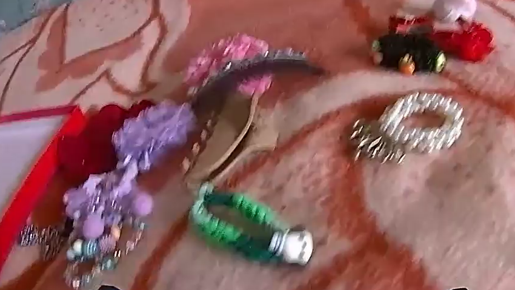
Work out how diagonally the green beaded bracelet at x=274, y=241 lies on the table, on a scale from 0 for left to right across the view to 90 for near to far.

Roughly 37 degrees.

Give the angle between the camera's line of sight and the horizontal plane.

Roughly 36 degrees.

